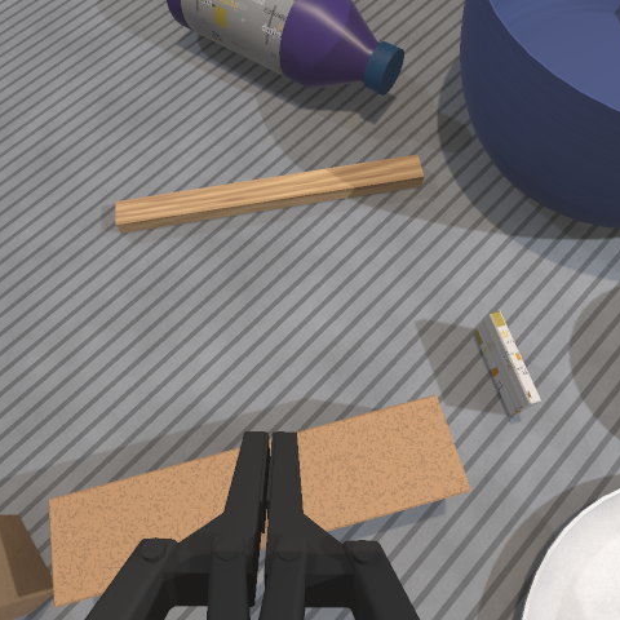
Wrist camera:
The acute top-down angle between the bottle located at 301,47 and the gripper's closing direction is 35°.
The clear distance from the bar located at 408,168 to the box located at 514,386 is 11 centimetres.
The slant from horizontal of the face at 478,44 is 88°.
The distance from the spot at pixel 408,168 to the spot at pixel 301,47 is 11 centimetres.
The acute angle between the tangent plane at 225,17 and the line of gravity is 22°.
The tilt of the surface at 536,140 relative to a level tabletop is 85°.
